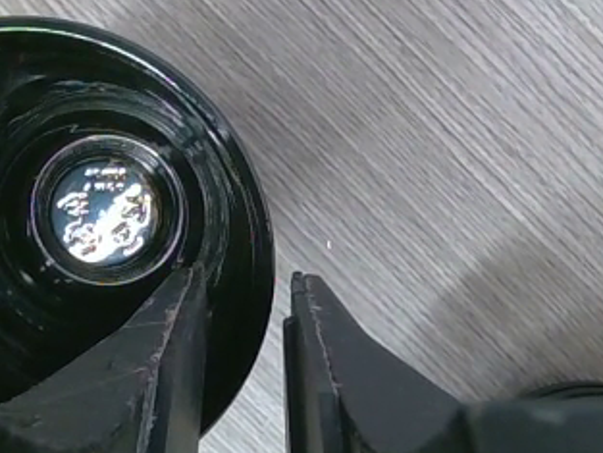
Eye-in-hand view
Please report the distance between the lens and pixel [523, 371].
1: 59cm
2: 40cm
3: 87cm
4: 27cm
4: 27cm
how far away is pixel [126, 207] from the camera in this shot
1: 37cm
2: 21cm
2: 21cm
Where along the depth axis is pixel [64, 149], counting from the camera?
1: 20cm
2: 12cm
1: 20cm
how far away is pixel [403, 423] from the camera in this shot
1: 4cm
2: 8cm
2: 8cm
Is pixel [349, 338] less than 5cm from the camera?
1: No
2: Yes
1: No
What's the camera depth reading for pixel [459, 201]?
1: 87cm
2: 27cm
3: 48cm
2: 27cm
what depth is pixel [505, 342] at
1: 27cm
2: 13cm
1: 27cm
How distant is pixel [126, 207] from pixel [349, 338]?
1: 12cm
2: 57cm
3: 26cm
1: 12cm
